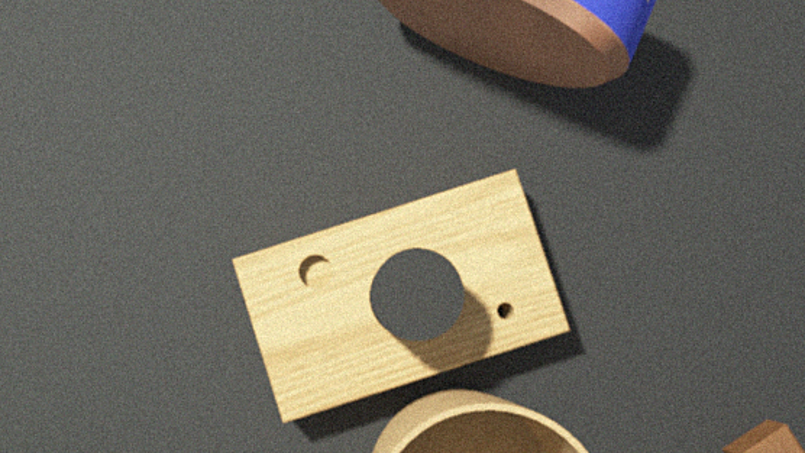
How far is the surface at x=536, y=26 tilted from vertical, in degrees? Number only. 0
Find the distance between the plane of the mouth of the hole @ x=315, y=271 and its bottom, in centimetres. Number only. 0.7
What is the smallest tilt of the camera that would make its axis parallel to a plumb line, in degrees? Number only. 6
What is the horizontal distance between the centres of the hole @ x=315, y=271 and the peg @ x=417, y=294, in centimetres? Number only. 3.1
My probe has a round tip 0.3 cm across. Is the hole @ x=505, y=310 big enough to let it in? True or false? True
